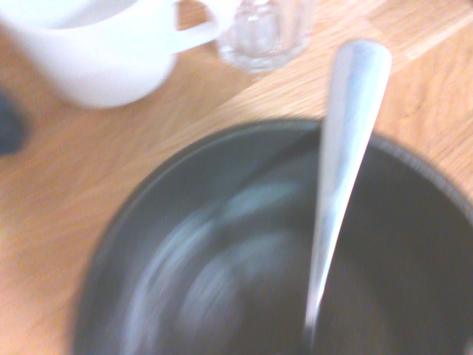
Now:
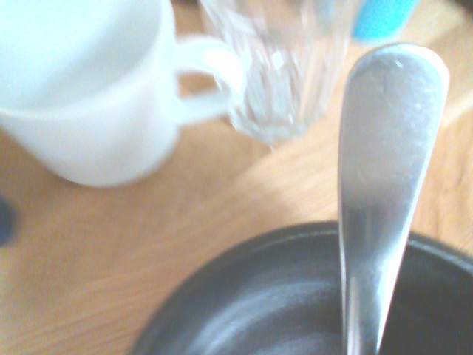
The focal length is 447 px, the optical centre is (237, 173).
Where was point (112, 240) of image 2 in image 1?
[111, 155]
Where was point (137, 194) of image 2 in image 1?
[133, 115]
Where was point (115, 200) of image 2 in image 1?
[113, 120]
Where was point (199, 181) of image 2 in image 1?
[189, 106]
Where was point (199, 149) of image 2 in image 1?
[190, 77]
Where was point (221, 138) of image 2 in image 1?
[210, 68]
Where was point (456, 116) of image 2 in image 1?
[423, 53]
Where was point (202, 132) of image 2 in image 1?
[192, 62]
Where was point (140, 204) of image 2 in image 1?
[136, 124]
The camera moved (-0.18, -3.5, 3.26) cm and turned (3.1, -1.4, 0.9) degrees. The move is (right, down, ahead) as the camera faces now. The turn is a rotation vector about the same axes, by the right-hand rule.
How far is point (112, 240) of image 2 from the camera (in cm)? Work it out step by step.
Match in image 1: (111, 155)
Lens distortion: small
Without the rotation = (111, 155) rotated by (-3.1, 1.4, -0.9) degrees = (123, 181)
Disparity in y = 181 - 240 = -59 px
Pixels from centre = 181 - 173 = 8 px
Depth = (focal length · move down - pixels from centre · move ahead) / disparity = (447 · (-3.5) - 8 · 3.26) / (-59) = (-1564.5 - 26.08) / (-59) = -1590.58 / (-59) = 27.0 cm
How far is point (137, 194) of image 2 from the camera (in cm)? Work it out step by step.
Match in image 1: (133, 115)
Lens distortion: small
Without the rotation = (133, 115) rotated by (-3.1, 1.4, -0.9) degrees = (144, 141)
Disparity in y = 141 - 194 = -53 px
Pixels from centre = 141 - 173 = -32 px
Depth = (focal length · move down - pixels from centre · move ahead) / disparity = (447 · (-3.5) - (-32) · 3.26) / (-53) = (-1564.5 - (-104.32)) / (-53) = -1460.18 / (-53) = 27.6 cm
